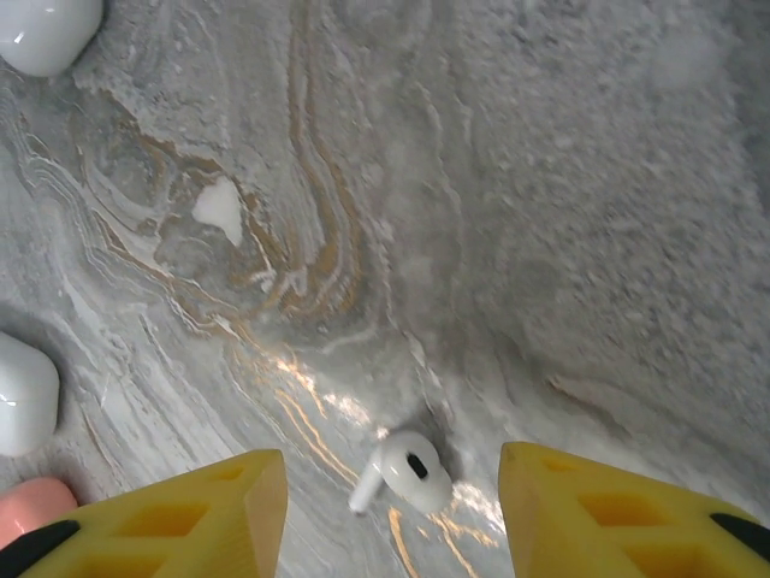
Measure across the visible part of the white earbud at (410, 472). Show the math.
Physical size ≈ 2.3 cm
Edge pixels: (364, 471), (447, 473)
Size in pixels = √((447 − 364)² + (473 − 471)²) = 83 px
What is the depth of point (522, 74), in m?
0.108
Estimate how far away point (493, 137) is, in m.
0.113
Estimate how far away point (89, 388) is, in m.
0.184
